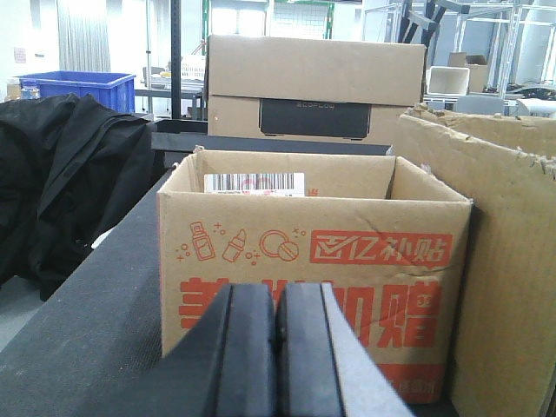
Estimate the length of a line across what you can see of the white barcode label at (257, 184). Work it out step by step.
Actual size ≈ 9.5 cm
Edges: (204, 184), (304, 184)
Apparent size = 304 - 204 = 100 px
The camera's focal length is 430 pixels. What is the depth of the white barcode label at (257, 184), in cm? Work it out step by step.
Depth = focal length × actual size / apparent size = 430 × 9.5 / 100 = 40.9 cm
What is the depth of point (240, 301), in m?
0.093
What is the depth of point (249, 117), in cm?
92.9
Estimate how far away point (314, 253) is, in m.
0.272
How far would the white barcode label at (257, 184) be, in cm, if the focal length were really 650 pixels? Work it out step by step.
Depth = focal length × actual size / apparent size = 650 × 9.5 / 100 = 61.8 cm
